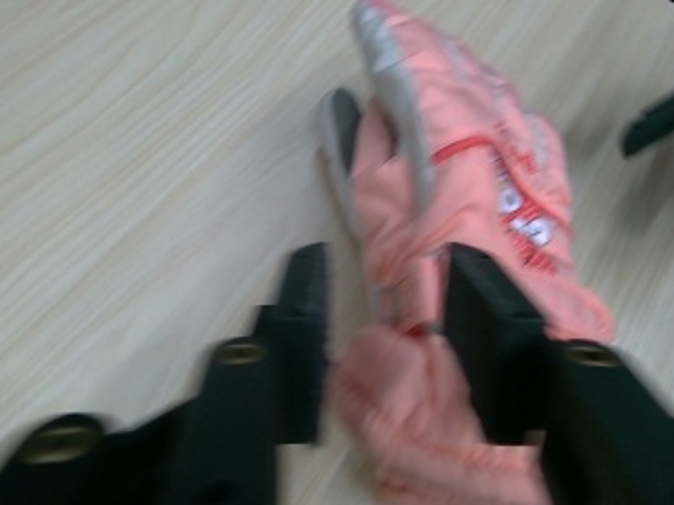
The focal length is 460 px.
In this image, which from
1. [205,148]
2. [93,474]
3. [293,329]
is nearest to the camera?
[93,474]

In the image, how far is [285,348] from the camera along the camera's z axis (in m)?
0.08

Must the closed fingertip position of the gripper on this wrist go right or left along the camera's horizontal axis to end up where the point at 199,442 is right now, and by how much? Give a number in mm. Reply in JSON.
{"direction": "left", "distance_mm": 29}

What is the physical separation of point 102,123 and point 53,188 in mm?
44

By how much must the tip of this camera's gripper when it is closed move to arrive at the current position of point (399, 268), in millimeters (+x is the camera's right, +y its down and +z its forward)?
(12, -1, 69)

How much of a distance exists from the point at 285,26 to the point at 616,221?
23.5cm

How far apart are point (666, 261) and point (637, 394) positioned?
0.810 ft

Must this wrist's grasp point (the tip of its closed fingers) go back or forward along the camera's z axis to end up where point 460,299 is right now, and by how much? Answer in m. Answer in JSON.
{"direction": "back", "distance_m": 0.021}

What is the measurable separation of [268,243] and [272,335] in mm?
157

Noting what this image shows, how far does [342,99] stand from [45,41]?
0.18 metres

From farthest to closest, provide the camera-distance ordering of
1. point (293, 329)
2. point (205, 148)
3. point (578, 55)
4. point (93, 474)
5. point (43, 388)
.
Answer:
point (578, 55), point (205, 148), point (43, 388), point (293, 329), point (93, 474)

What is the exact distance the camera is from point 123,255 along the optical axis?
8.72 inches

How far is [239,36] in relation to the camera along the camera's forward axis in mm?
282

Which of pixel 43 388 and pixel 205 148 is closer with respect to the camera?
pixel 43 388

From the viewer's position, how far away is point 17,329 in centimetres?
20.3

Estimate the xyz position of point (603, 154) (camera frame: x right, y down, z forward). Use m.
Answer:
(0.166, -0.061, 0.280)

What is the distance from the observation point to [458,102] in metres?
0.19

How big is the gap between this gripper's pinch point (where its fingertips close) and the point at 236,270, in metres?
0.13

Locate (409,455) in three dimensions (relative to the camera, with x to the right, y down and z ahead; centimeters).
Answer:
(2.5, 7.1, 15.8)

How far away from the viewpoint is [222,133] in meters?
0.25

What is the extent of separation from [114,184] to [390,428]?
0.591 feet

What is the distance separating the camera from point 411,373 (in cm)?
15.9

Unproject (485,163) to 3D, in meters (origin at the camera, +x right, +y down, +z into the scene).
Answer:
(0.060, -0.036, 0.185)

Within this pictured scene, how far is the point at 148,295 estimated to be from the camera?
21.5cm

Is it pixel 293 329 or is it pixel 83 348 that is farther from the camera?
pixel 83 348

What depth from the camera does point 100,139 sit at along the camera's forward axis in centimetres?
24.4
